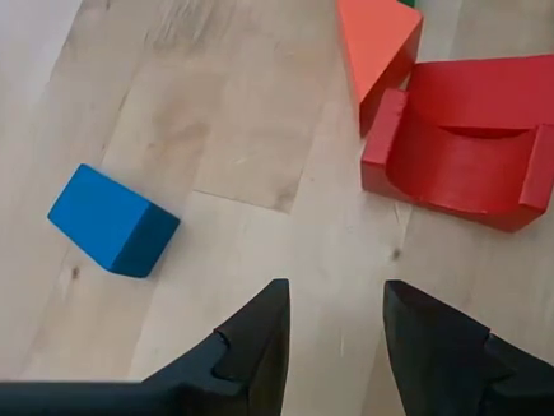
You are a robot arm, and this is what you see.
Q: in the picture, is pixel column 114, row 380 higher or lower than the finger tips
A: In the picture, pixel column 114, row 380 appears lower than the finger tips.
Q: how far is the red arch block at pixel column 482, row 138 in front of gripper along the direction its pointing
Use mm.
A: 59 millimeters from the fingertips.
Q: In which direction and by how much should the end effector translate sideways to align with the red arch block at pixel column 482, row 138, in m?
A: Probably 0.058 meters right.
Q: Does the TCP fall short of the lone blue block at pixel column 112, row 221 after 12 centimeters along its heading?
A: Nope
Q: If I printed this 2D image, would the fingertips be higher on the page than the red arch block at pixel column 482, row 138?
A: Nope.
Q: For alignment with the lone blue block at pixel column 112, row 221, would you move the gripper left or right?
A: Should be left.
